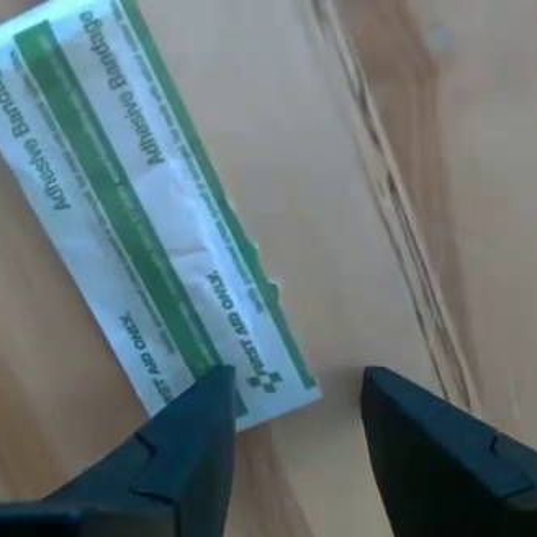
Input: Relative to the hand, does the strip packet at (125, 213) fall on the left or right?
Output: Left
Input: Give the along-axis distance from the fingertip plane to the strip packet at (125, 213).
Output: Around 0.8 centimeters
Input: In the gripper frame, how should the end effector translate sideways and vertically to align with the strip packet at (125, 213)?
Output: Left: 3.5 centimeters, then up: 3.4 centimeters
